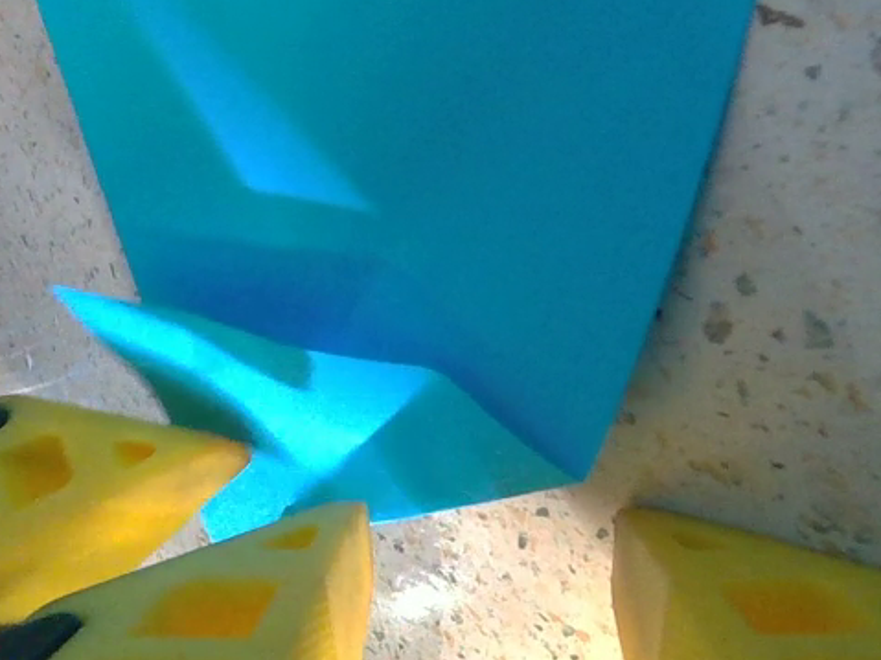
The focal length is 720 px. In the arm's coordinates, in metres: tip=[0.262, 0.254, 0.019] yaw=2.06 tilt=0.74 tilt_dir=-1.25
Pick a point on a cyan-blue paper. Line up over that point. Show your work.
Cyan-blue paper: at (400, 74)
Spot straight below the gripper: (534, 506)
Gap right in the image ≈ -0.020 m
Gap up in the image ≈ 0.057 m
Image right, in the arm's axes = (cos(yaw), sin(yaw)) = (cos(2.06), sin(2.06)) = (-0.470, 0.883)
Image up, in the arm's axes = (-sin(yaw), cos(yaw)) = (-0.883, -0.470)
Move = gap right * image right + gap up * image up = -0.020 * (-0.470, 0.883) + 0.057 * (-0.883, -0.470) = (-0.041, -0.044) m
Target = tip + move = (0.262, 0.254) + (-0.041, -0.044) = (0.221, 0.210) m
Distance to move = sqrt((-0.041)^2 + (-0.044)^2) = 0.060 m
Lined up to begin with (within 0.02 m)? 0.060 >= 0.02, so no
